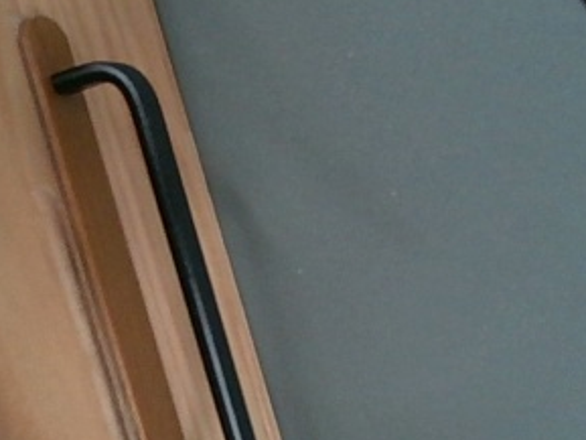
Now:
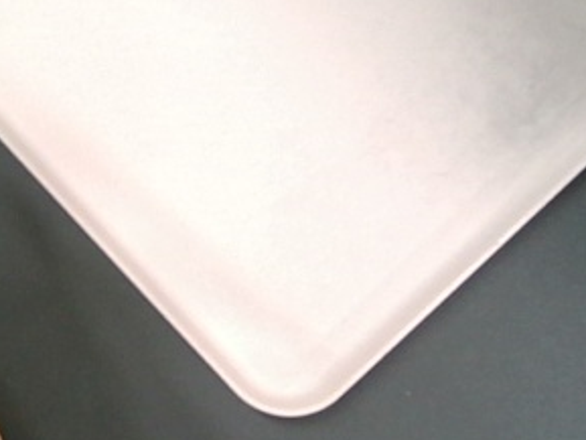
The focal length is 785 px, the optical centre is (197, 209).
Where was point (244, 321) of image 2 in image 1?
out of view
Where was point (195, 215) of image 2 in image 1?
out of view
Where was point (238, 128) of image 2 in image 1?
out of view
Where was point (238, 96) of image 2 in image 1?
out of view
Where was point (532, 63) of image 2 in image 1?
out of view
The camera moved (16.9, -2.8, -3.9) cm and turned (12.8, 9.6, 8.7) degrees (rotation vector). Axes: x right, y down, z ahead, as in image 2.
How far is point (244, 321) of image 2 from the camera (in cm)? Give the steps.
Same point in image 1: out of view, so can't triangulate
Depth ~ 38.9 cm
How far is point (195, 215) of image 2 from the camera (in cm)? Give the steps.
Same point in image 1: out of view, so can't triangulate
Depth ~ 39.3 cm
